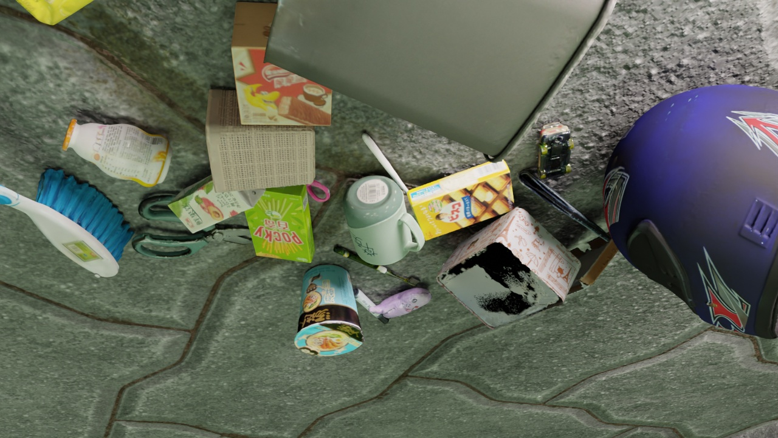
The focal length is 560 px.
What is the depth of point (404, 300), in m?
0.973
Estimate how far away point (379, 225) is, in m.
0.715
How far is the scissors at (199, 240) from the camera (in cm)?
78.1
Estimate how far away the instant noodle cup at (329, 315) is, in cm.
90.2
